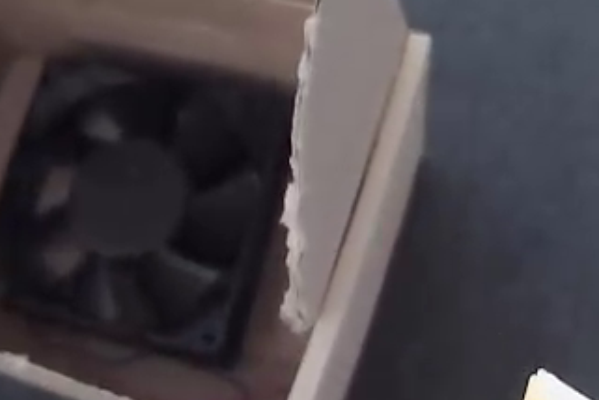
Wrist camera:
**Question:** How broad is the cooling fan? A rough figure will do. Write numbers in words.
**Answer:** ten centimetres

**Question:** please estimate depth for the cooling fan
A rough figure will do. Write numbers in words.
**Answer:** thirty-six centimetres

